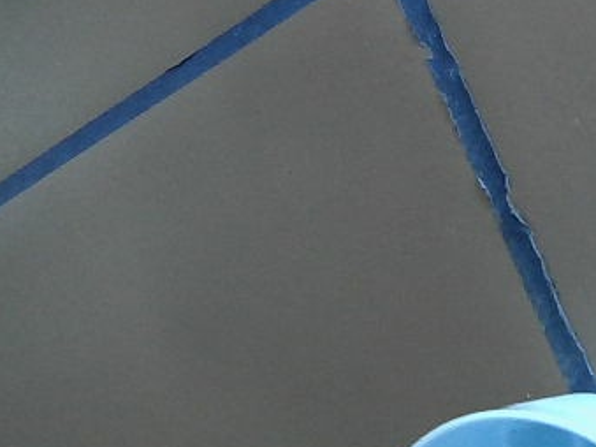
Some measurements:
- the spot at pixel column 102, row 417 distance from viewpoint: 34.6 cm
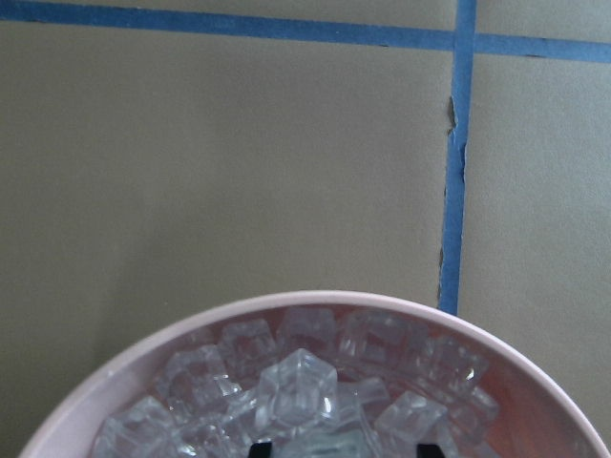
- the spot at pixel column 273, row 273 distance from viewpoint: 22.3 cm
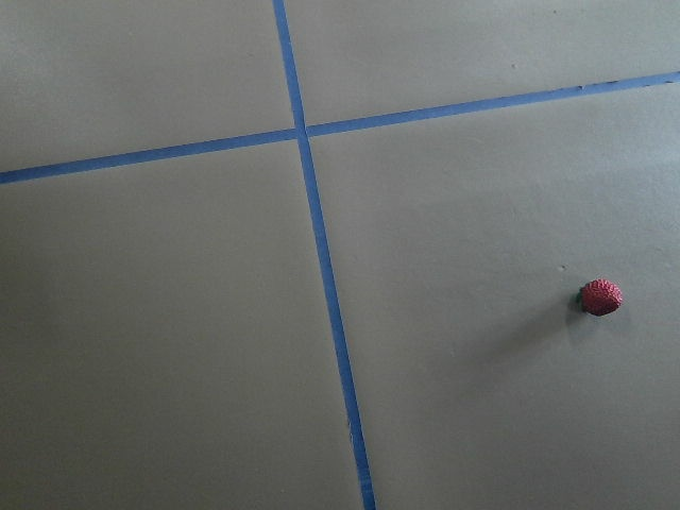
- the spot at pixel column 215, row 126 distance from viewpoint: 43.2 cm
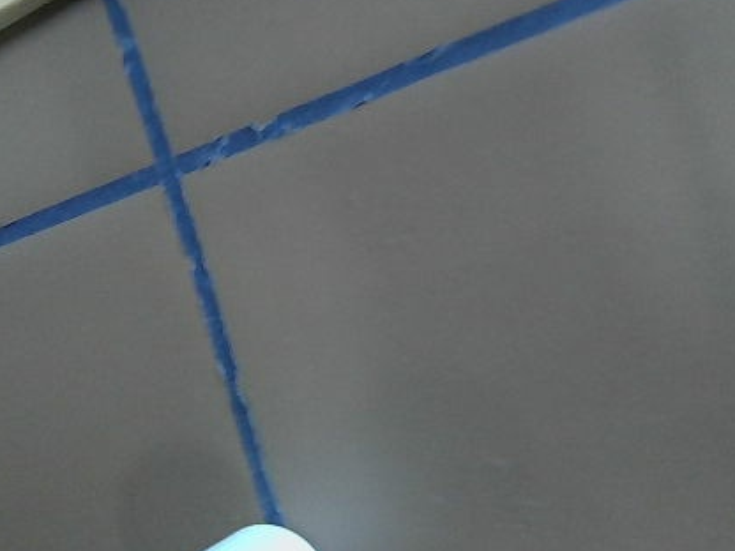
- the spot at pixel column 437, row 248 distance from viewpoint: 34.2 cm
